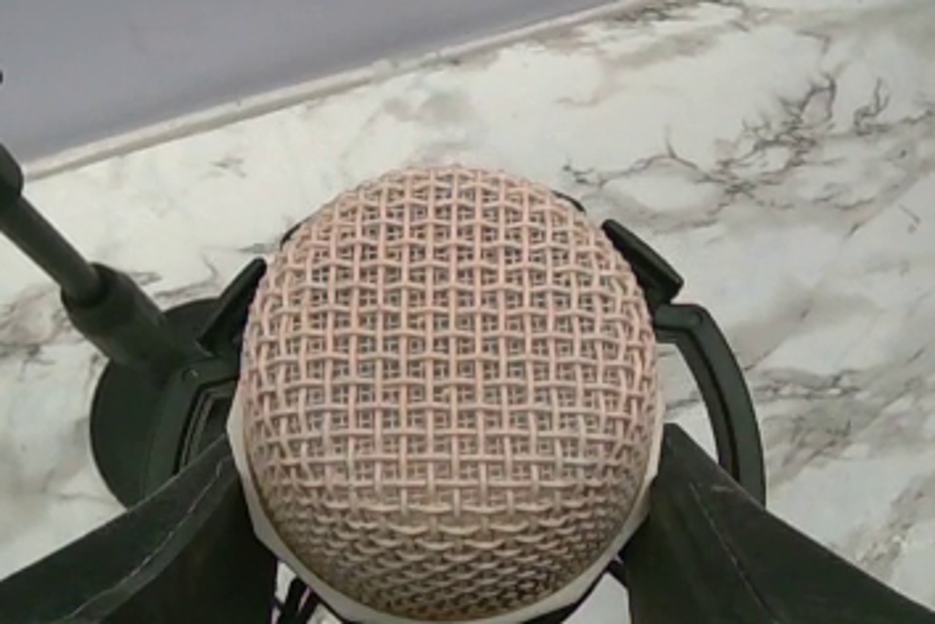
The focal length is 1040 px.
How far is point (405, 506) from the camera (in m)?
0.112
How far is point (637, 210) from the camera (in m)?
0.508
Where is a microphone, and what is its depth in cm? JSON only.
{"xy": [445, 419], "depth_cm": 11.5}
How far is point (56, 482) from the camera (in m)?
0.461
